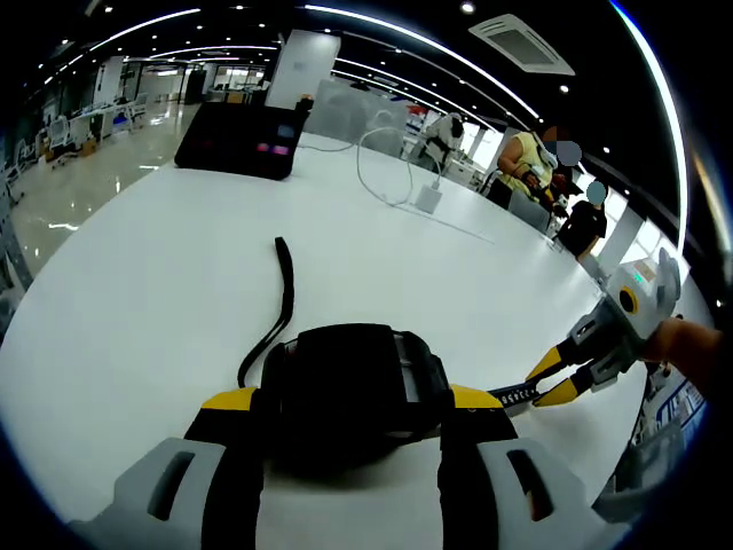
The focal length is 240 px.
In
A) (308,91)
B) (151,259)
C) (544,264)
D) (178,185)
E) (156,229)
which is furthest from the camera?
(308,91)

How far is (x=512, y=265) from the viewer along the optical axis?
1.541 feet

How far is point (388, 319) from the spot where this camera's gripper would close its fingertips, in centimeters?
11.2

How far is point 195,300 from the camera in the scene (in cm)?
16.5

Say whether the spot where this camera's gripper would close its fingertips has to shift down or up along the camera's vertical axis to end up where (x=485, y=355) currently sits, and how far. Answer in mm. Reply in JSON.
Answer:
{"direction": "down", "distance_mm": 25}

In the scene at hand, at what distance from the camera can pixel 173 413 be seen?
0.322ft

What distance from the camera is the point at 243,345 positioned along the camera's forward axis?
15.5cm

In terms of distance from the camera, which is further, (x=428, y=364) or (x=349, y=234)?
(x=349, y=234)

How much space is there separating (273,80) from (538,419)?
5448 millimetres

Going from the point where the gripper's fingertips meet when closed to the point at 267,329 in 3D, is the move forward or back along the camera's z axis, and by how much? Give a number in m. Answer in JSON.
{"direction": "forward", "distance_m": 0.057}

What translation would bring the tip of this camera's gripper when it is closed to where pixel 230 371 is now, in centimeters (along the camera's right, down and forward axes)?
(-8.9, 0.4, 2.1)

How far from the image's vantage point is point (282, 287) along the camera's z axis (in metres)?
0.210

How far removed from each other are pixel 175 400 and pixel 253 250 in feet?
0.543

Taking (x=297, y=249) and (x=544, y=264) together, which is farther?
(x=544, y=264)

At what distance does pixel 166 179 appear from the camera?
0.287 metres

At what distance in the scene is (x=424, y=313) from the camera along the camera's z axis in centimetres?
24.5

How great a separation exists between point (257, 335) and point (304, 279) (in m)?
0.078

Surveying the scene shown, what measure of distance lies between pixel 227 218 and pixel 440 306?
0.902 feet

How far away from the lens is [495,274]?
392 millimetres

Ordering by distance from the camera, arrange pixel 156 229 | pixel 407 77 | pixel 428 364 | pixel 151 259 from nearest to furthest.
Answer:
pixel 428 364 → pixel 151 259 → pixel 156 229 → pixel 407 77

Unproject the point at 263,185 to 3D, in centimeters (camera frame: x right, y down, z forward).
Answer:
(-15.5, -15.3, 35.5)

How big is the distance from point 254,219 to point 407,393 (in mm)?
272

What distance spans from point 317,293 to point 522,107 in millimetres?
5859

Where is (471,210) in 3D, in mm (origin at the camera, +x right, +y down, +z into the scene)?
(369, -222, 710)

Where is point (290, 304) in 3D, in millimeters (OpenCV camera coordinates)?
(-54, 21, 188)

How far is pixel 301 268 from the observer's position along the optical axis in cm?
23.6

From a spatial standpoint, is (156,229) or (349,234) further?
(349,234)
